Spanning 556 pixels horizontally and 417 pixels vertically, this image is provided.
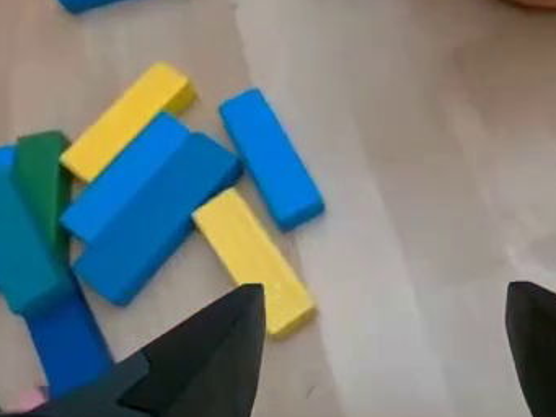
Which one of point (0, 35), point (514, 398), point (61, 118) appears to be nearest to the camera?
point (514, 398)

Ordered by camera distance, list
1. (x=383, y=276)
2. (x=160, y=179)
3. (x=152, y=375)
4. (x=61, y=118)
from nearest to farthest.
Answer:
1. (x=152, y=375)
2. (x=383, y=276)
3. (x=160, y=179)
4. (x=61, y=118)

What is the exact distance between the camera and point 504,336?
0.722 ft

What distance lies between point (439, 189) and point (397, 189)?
0.068 ft

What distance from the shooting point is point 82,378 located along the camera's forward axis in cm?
23.3

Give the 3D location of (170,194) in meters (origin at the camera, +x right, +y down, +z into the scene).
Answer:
(-0.051, -0.007, 0.264)

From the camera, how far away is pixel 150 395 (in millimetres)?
64

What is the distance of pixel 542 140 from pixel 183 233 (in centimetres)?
18.4

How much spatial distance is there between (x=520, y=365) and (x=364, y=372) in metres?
0.139

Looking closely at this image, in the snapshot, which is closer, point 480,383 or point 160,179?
point 480,383

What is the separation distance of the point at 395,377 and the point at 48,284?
15.6cm

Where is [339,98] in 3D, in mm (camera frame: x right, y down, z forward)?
(34, -60, 285)

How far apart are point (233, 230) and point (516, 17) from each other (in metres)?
0.198

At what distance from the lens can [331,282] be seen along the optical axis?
0.802 feet

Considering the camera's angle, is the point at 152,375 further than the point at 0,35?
No

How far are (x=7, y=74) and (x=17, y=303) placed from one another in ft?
0.529

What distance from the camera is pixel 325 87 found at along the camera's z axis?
11.39 inches

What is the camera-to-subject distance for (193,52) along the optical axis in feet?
1.035

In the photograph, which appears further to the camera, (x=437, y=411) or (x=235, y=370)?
(x=437, y=411)

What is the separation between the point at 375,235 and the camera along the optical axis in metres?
0.250

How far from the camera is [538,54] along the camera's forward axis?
0.273 meters

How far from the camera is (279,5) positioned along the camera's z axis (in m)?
0.319

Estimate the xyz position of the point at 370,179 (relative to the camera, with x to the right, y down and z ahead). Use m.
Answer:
(0.047, -0.014, 0.262)
